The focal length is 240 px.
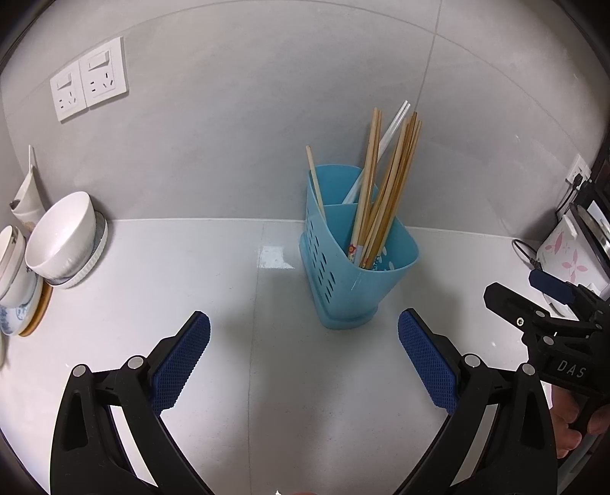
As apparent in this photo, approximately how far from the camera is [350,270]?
7.52 inches

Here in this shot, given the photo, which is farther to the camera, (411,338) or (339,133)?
(339,133)

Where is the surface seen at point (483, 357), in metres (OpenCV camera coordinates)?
(0.287, 0.169, 0.260)

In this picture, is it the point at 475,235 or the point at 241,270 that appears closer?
the point at 241,270

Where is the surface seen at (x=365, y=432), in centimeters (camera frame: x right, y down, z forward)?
(7.4, 21.0, 20.4)

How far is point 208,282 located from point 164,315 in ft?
0.266

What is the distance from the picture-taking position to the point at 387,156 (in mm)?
304

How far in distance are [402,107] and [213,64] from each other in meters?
0.236

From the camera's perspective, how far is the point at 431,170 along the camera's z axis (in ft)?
1.044

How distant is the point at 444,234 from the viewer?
0.422m

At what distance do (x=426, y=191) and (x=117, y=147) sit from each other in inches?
20.08

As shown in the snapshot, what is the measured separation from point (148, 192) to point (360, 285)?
0.361m

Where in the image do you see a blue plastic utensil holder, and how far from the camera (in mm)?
[345, 274], 201 mm

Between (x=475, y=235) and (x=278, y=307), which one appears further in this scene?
(x=475, y=235)

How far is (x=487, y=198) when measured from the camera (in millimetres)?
355

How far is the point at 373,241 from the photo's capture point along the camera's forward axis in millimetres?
246

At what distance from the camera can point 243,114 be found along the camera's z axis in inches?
9.87

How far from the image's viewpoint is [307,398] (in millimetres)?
231
